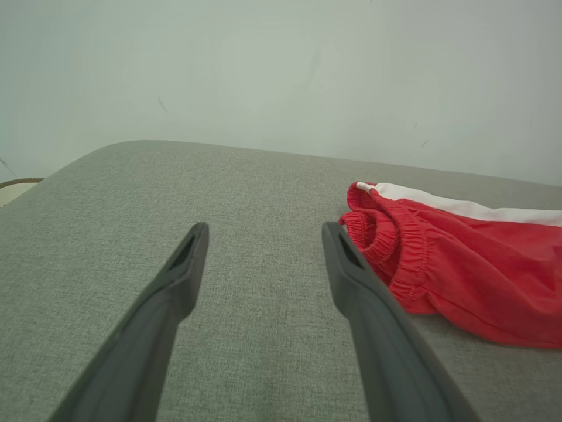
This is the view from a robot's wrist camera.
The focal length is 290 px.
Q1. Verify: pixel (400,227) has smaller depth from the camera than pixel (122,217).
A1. Yes.

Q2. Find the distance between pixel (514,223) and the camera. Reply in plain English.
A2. The camera sees pixel (514,223) at a depth of 10.7 inches.

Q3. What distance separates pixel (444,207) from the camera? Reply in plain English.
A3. From the viewpoint of this photo, pixel (444,207) is 10.5 inches away.

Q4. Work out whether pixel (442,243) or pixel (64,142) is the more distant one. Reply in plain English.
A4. Comparing pixel (64,142) and pixel (442,243), the more distant object is pixel (64,142).

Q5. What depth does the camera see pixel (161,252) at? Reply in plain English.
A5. Pixel (161,252) is at a depth of 8.7 inches.

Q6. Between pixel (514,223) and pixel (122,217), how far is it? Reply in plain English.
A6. Pixel (122,217) and pixel (514,223) sit about 14.2 inches from each other.

